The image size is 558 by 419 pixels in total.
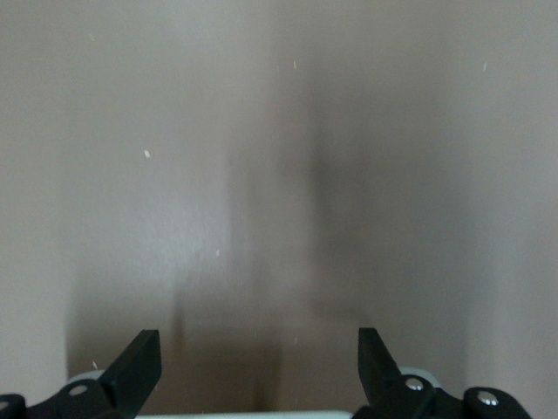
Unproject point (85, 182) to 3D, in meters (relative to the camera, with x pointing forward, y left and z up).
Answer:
(0.285, 0.166, 0.027)

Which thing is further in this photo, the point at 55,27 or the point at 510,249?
the point at 510,249

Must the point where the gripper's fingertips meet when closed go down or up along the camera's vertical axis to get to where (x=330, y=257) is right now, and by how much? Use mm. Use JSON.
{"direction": "up", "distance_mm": 23}

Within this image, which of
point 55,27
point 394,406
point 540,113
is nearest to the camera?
point 394,406

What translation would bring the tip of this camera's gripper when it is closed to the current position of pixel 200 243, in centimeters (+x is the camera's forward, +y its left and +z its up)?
(12.7, 5.9, 3.7)

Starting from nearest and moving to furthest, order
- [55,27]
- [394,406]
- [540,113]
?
[394,406] → [55,27] → [540,113]

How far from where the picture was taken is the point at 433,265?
30.3cm

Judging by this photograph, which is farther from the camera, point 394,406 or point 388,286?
point 388,286

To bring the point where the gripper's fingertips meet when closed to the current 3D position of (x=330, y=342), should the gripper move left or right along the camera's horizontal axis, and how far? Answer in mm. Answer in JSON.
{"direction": "right", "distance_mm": 54}

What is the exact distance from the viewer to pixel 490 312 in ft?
1.010

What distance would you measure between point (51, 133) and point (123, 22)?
11.2cm

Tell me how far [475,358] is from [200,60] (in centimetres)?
36.2

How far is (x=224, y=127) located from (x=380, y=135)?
0.136m

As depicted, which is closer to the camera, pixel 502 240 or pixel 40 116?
pixel 40 116

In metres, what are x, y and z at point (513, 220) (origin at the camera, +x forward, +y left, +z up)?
(0.306, -0.212, -0.007)

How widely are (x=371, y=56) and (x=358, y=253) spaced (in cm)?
17.2

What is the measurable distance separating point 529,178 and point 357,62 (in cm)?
18.9

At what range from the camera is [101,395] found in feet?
0.344

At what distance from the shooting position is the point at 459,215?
30.2 cm

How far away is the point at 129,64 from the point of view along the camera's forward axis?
282 millimetres

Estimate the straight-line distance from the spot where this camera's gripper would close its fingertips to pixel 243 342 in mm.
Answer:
144

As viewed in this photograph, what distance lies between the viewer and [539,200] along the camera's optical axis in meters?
0.307

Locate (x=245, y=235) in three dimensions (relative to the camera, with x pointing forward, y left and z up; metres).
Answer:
(0.293, 0.031, -0.019)

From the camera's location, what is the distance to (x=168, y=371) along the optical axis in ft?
0.964

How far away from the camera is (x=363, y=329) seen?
148 mm

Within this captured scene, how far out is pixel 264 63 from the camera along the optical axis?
0.945 feet

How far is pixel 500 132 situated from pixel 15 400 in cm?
36.6
